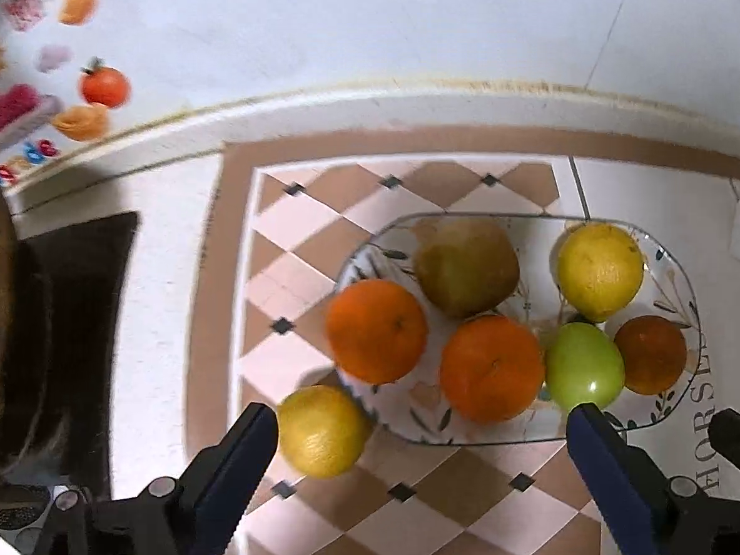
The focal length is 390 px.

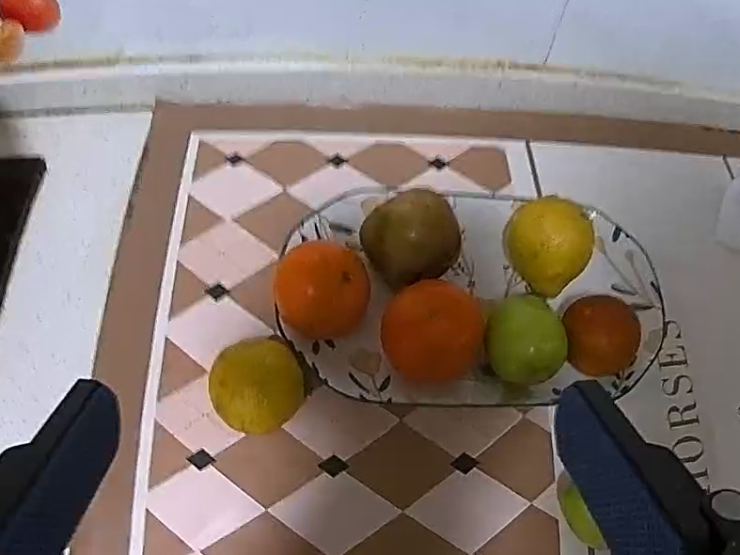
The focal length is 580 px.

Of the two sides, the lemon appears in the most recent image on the left.
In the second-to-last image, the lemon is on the right.
